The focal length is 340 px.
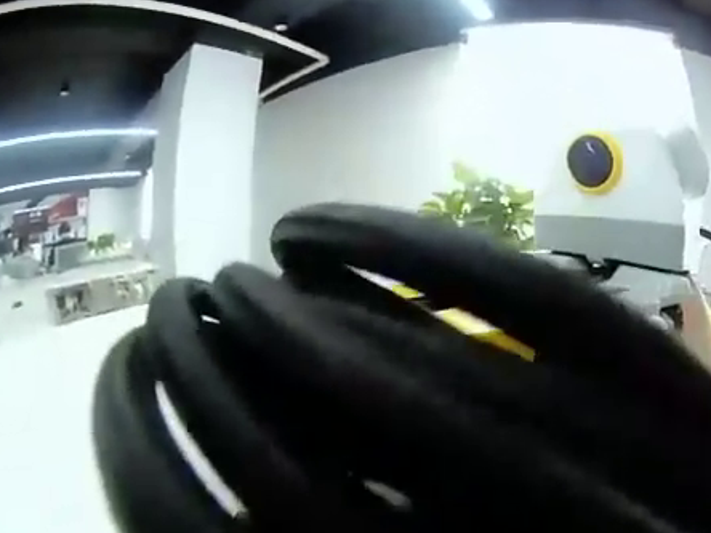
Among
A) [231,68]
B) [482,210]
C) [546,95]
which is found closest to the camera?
[482,210]

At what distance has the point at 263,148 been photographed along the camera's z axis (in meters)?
3.44

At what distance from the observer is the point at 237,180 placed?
2.51m

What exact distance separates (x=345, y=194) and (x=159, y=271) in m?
1.63

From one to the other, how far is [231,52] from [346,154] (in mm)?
1385

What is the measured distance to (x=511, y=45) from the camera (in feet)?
6.11

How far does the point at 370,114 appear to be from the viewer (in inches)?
102.50

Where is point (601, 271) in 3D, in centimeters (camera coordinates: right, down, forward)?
(11.0, -0.2, 12.3)

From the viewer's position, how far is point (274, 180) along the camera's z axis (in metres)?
3.34

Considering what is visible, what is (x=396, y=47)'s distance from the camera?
238.4 centimetres

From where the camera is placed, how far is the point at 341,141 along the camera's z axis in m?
2.80

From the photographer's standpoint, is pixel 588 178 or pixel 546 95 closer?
pixel 588 178

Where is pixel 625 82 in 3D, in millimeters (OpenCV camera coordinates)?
(1673, -1309, 1422)

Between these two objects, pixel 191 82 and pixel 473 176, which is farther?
pixel 191 82

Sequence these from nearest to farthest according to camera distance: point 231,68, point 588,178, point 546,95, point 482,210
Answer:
point 588,178 → point 482,210 → point 546,95 → point 231,68

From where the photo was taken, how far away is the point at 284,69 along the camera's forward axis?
2.81 metres

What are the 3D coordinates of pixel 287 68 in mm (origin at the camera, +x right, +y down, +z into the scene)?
(-671, -1925, 2801)

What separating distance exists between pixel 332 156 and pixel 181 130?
1.31 m

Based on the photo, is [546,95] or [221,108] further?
[221,108]

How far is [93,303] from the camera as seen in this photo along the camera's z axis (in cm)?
240.1

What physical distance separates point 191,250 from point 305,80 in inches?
78.37

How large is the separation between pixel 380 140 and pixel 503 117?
0.98 meters

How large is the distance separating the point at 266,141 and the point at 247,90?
964 millimetres
